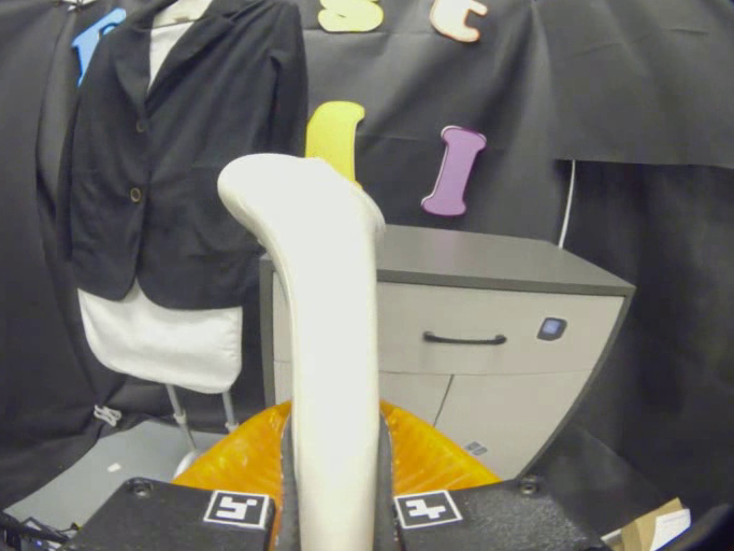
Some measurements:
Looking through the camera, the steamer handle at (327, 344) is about eleven centimetres away.
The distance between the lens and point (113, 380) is one hundred fourteen centimetres.
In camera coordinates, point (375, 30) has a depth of seventy-nine centimetres.
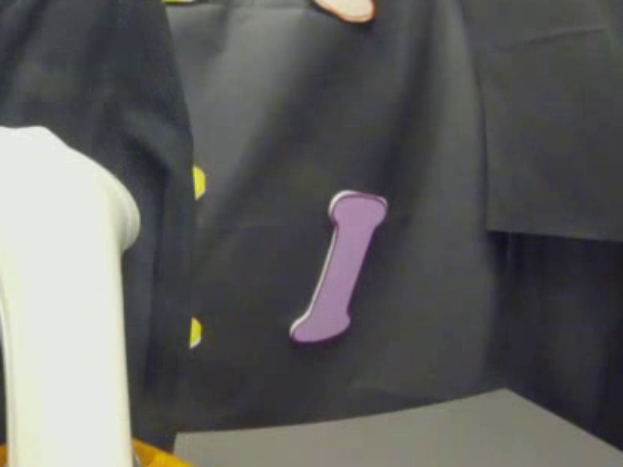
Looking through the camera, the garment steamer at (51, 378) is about ten centimetres away.
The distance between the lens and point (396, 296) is ninety-eight centimetres.
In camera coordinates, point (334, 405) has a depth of ninety-eight centimetres.
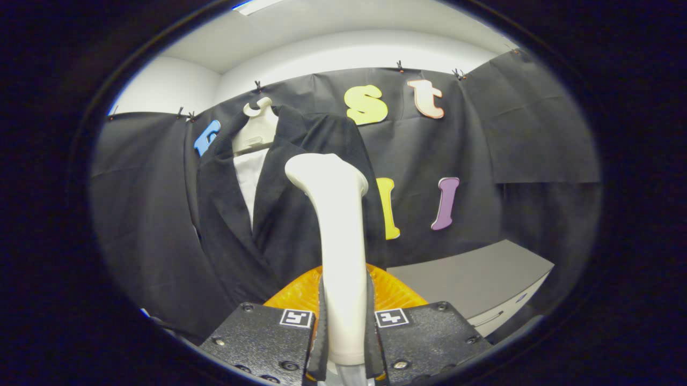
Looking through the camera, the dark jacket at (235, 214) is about twenty-seven centimetres away.
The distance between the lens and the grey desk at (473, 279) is thirty-two centimetres.
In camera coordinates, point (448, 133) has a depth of seventy-five centimetres.
